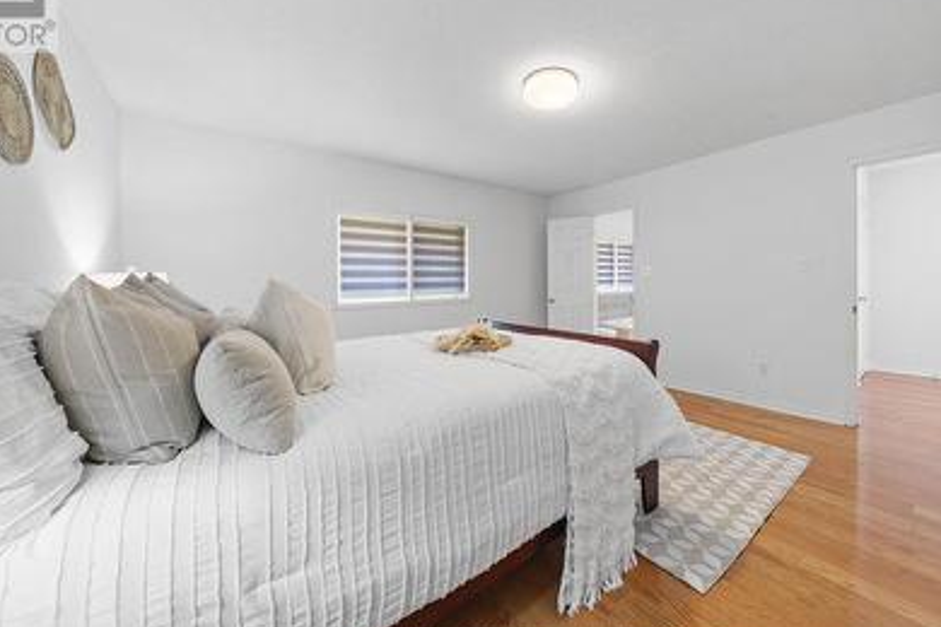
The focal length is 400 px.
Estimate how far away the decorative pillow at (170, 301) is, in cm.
131.6
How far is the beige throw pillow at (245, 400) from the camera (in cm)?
99.9
